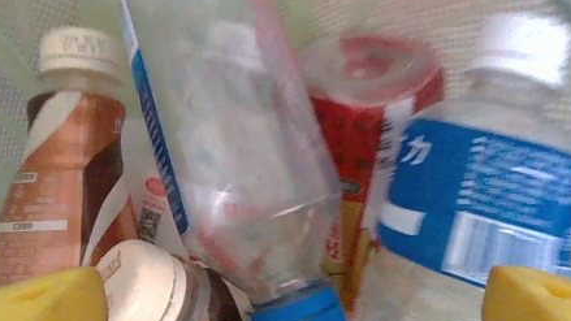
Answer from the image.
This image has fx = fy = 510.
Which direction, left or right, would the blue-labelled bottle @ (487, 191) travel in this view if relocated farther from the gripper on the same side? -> Right.
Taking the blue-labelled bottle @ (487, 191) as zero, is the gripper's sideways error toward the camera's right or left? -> Left.
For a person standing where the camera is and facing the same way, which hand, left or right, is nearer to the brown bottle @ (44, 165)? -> Left.
